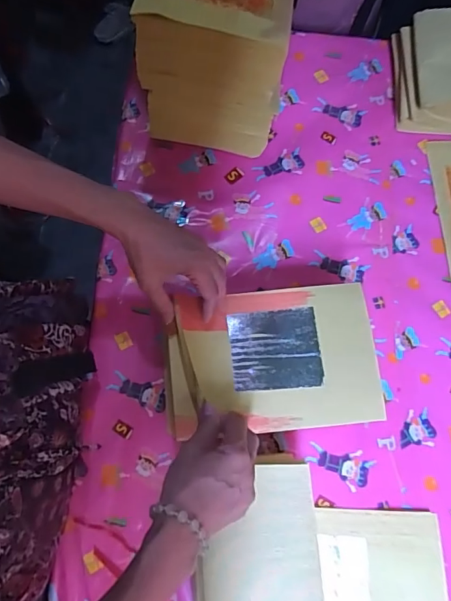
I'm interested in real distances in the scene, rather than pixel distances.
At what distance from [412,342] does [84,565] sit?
48.1 cm

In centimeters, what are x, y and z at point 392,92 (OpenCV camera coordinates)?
(25.6, -32.4, 68.6)

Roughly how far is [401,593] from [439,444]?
0.172 m

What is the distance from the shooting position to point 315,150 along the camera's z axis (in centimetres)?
65.5

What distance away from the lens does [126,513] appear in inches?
21.16

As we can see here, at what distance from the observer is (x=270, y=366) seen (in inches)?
20.53

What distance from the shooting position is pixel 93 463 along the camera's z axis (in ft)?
1.796

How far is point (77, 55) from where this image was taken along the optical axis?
1.495 meters

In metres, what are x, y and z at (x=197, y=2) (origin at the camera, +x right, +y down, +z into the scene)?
(-0.029, -0.308, 0.434)

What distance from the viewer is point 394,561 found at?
1.836 feet

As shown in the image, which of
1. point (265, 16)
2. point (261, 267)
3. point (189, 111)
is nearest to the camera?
point (265, 16)

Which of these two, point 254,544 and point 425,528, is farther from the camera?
point 425,528

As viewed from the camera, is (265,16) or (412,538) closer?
(265,16)

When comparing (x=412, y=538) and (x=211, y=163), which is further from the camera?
(x=211, y=163)

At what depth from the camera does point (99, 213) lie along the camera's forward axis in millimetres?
408

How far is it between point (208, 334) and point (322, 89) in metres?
0.438

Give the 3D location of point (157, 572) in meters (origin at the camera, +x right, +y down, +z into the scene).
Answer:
(-0.052, 0.200, 0.348)

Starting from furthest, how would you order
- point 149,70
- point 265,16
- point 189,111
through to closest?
1. point 189,111
2. point 149,70
3. point 265,16

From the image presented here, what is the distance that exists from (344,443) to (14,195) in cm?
47.2

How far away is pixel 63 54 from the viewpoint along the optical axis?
149.6 cm

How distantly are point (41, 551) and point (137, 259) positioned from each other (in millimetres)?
287

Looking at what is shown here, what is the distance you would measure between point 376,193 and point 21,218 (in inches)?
44.25

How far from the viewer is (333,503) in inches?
22.28
